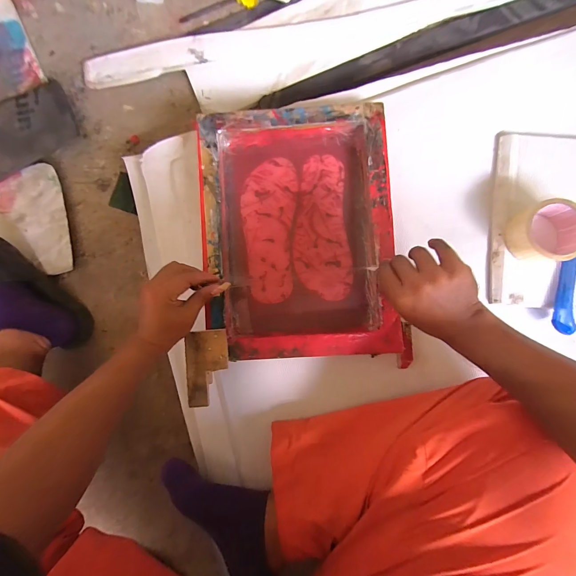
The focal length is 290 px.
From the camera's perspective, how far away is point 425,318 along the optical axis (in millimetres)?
329

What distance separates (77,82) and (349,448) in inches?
34.20

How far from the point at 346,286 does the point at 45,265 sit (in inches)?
23.47

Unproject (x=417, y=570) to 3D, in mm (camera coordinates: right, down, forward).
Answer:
(147, 319, 329)

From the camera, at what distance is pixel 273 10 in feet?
1.930

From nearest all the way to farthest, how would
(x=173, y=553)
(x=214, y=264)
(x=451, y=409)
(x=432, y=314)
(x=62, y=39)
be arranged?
(x=432, y=314)
(x=451, y=409)
(x=214, y=264)
(x=173, y=553)
(x=62, y=39)

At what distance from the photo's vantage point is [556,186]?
0.524 meters

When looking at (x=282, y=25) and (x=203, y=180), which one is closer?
(x=203, y=180)

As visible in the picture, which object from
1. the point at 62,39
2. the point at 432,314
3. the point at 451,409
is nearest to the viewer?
the point at 432,314

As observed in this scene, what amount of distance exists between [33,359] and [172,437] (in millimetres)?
274

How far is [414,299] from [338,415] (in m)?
0.223

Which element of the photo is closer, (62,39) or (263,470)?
(263,470)

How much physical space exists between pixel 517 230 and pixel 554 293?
122mm

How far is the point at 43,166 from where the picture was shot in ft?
1.895

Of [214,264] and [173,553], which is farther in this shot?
[173,553]

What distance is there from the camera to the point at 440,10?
1.852 ft

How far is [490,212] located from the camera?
48.5 cm

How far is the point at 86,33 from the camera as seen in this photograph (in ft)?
1.984

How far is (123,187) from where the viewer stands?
59.1cm

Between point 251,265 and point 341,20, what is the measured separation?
535mm

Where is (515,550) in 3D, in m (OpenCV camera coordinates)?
(0.232, 0.268, 0.297)

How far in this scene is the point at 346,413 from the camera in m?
0.436

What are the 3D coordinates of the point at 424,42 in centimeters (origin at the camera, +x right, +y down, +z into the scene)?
(26.6, -47.8, 56.5)
